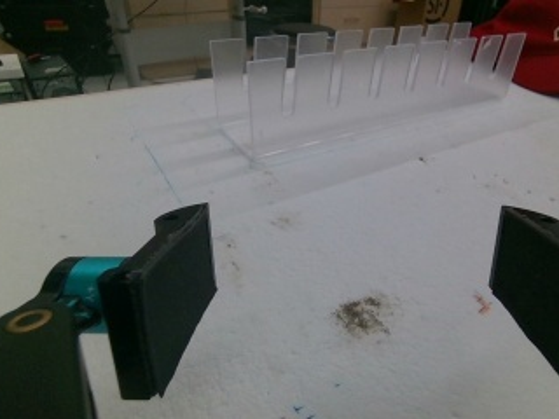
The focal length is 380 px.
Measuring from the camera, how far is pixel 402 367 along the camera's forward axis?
14.1 centimetres

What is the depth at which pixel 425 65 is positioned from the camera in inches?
12.08

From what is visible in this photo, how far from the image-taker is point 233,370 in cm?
14.3

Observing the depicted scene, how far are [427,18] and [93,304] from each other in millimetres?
3202

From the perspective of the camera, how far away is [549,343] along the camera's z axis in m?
0.074

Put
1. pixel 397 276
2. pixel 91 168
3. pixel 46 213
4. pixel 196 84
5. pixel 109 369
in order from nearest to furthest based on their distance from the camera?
pixel 109 369 < pixel 397 276 < pixel 46 213 < pixel 91 168 < pixel 196 84

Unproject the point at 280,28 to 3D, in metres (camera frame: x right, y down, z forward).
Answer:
(0.008, -0.836, 1.755)

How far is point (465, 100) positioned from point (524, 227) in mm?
321

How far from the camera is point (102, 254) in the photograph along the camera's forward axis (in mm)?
199

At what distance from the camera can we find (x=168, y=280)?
0.077m

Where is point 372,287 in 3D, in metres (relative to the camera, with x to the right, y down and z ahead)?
(0.044, 0.037, 0.175)

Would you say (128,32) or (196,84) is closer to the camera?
(196,84)

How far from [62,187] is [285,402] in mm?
197

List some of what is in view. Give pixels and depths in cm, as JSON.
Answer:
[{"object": "rack", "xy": [357, 82], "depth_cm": 28.2}]

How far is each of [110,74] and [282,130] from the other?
8.007 feet

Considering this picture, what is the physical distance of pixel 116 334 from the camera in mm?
70

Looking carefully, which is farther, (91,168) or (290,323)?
(91,168)

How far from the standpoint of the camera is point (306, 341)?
15.3cm
